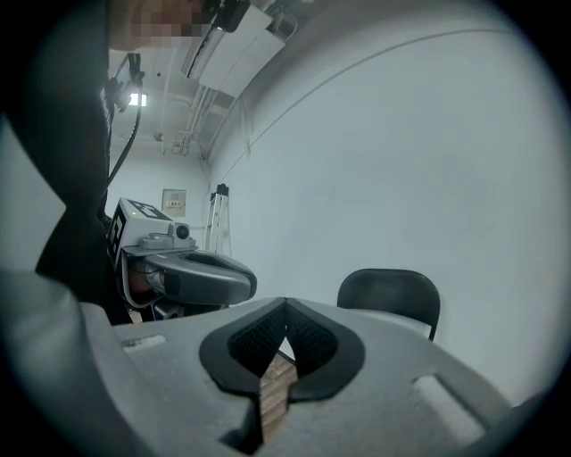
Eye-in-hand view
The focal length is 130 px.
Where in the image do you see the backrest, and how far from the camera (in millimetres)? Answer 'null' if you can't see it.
(389, 293), 440 mm
